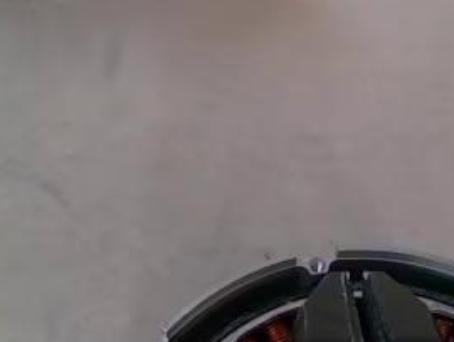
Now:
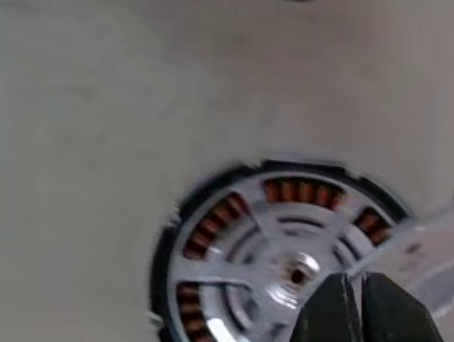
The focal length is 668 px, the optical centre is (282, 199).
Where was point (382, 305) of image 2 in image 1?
on the gripper
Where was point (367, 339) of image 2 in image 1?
on the gripper
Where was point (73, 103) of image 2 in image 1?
out of view
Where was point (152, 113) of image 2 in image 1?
out of view
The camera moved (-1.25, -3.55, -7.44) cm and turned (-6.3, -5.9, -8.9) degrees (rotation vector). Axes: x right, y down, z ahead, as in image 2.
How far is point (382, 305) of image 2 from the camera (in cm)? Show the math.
Same point in image 1: it moves with the camera, so can't triangulate
Estimated depth ≈ 8.7 cm
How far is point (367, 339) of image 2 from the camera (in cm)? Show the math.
Same point in image 1: it moves with the camera, so can't triangulate
Estimated depth ≈ 8.3 cm
